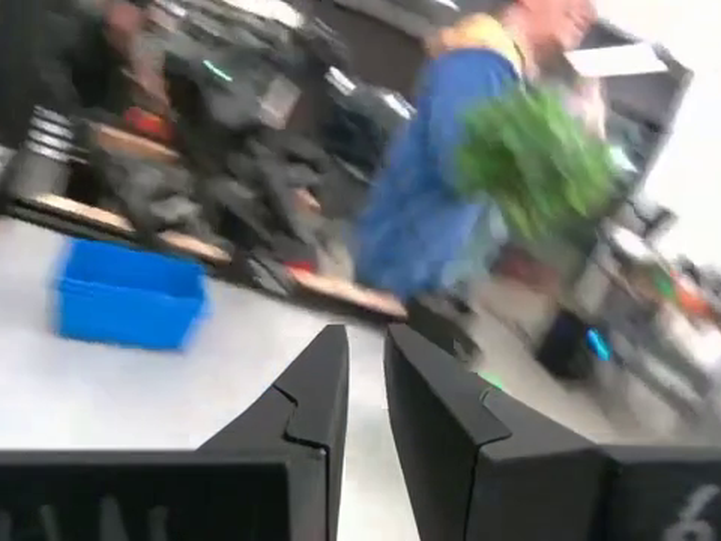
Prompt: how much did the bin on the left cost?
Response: The photo doesn't show a price, so I can't tell.

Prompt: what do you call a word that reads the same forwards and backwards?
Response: It's called a palindrome.

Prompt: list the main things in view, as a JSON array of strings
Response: ["black gripper fingers", "blue bin", "person in blue top", "leafy green bunch", "white surface", "blurry dark clutter"]

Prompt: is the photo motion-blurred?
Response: Yes, quite heavily.

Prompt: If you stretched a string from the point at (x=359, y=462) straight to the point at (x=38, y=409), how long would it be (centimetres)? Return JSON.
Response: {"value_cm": 28.9}

